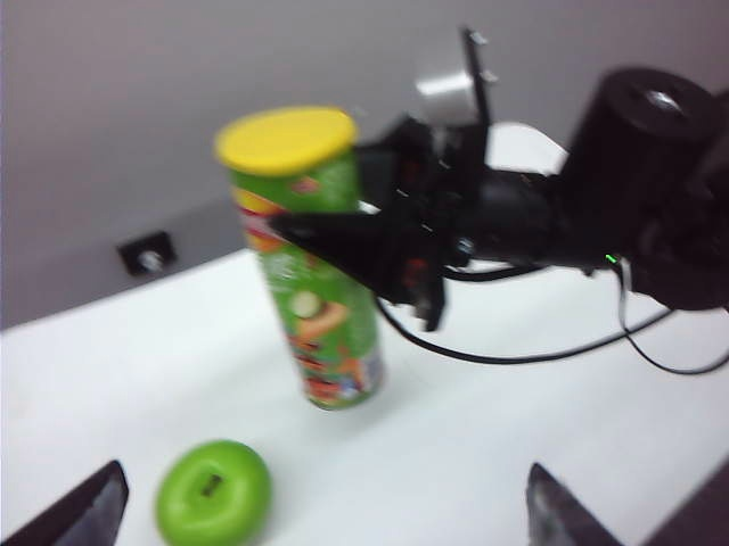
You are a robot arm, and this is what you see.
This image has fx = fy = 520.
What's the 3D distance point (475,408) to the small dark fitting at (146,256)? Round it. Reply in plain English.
Between point (475,408) and the small dark fitting at (146,256), the distance is 72 centimeters.
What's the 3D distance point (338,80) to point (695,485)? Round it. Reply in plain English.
Between point (338,80) and point (695,485), the distance is 76 centimeters.
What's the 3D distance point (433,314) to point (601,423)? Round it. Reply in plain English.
Between point (433,314) and point (601,423), the distance is 30 centimeters.
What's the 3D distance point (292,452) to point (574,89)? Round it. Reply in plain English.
Between point (292,452) and point (574,89), the distance is 121 centimeters.
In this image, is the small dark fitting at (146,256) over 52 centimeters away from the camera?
yes
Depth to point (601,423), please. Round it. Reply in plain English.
Point (601,423) lies at roughly 47 centimeters from the camera.
